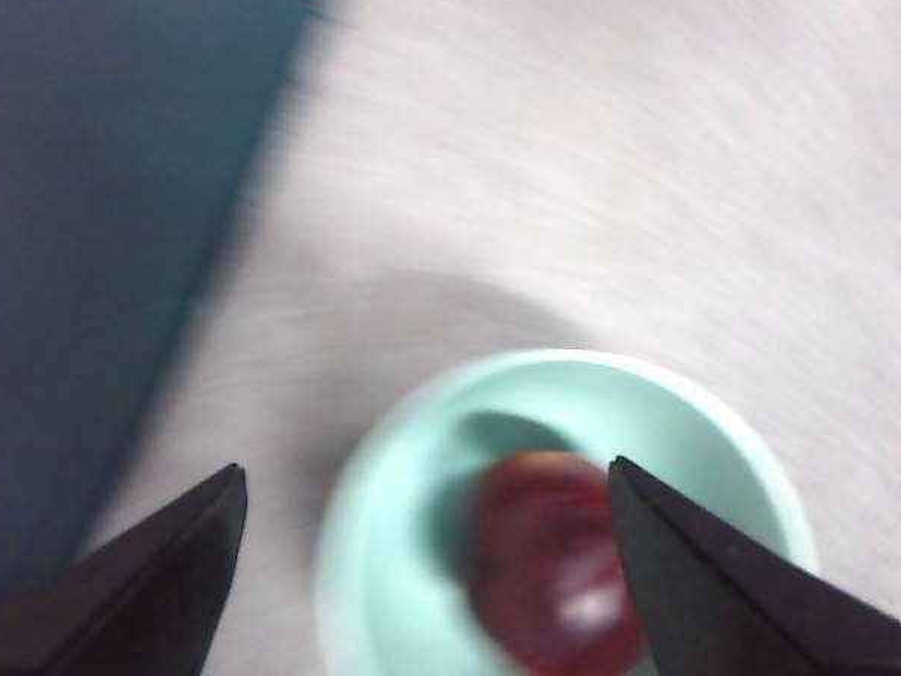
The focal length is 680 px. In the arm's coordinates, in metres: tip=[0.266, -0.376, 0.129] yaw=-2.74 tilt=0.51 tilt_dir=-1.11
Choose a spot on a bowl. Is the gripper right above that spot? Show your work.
Bowl: pixel (437, 443)
Where the gripper would land: (445, 451)
Gap right in the picture ~ -0.002 m
Gap up in the picture ~ 0.002 m
Picture right, in the arm's axes = (cos(yaw), sin(yaw)) = (cos(-2.74), sin(-2.74)) = (-0.920, -0.391)
Picture up, in the arm's axes = (-sin(yaw), cos(yaw)) = (0.391, -0.920)
Move = gap right * picture right + gap up * picture up = -0.002 * (-0.920, -0.391) + 0.002 * (0.391, -0.920) = (0.003, -0.001) m
Target = tip + move = (0.266, -0.376) + (0.003, -0.001) = (0.269, -0.377) m
Distance to move = sqrt(0.003**2 + (-0.001)**2) = 0.003 m
Lined up (within 0.02 m)? 0.003 < 0.02, so yes
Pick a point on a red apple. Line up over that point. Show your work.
Red apple: pixel (544, 574)
Where the gripper would land: (445, 451)
Gap right in the picture ~ 0.025 m
Gap up in the picture ~ -0.027 m
Picture right, in the arm's axes = (cos(yaw), sin(yaw)) = (cos(-2.74), sin(-2.74)) = (-0.920, -0.391)
Picture up, in the arm's axes = (-sin(yaw), cos(yaw)) = (0.391, -0.920)
Move = gap right * picture right + gap up * picture up = 0.025 * (-0.920, -0.391) + (-0.027) * (0.391, -0.920) = (-0.034, 0.015) m
Target = tip + move = (0.266, -0.376) + (-0.034, 0.015) = (0.232, -0.361) m
Distance to move = sqrt((-0.034)**2 + 0.015**2) = 0.037 m
Lined up to begin with (within 0.02 m)? 0.037 >= 0.02, so no
